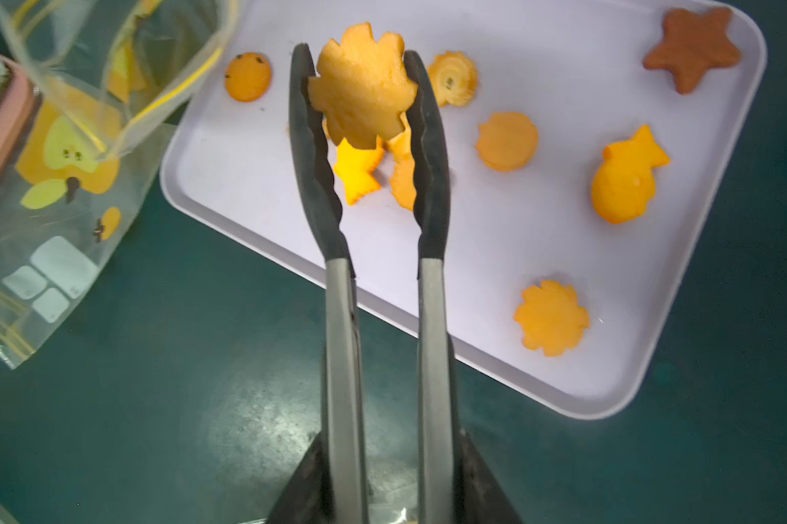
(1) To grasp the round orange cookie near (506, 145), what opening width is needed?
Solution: around 4.1 cm
